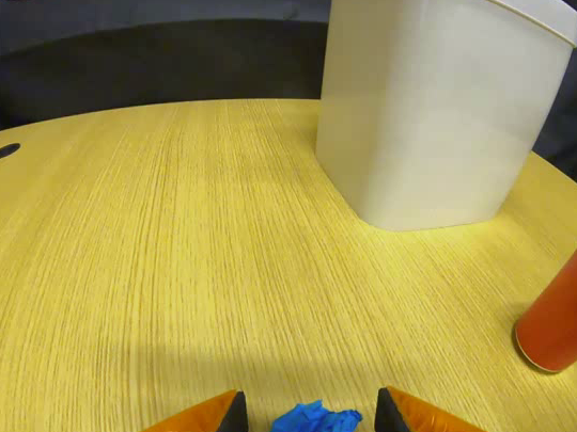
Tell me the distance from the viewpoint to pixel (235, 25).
around 49.6 centimetres
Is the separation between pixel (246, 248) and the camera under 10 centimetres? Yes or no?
no
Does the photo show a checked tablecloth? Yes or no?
no
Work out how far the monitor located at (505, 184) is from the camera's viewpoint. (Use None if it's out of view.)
None
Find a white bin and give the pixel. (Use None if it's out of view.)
(435, 91)
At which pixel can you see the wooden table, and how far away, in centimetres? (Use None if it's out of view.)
(93, 242), 23.9 centimetres
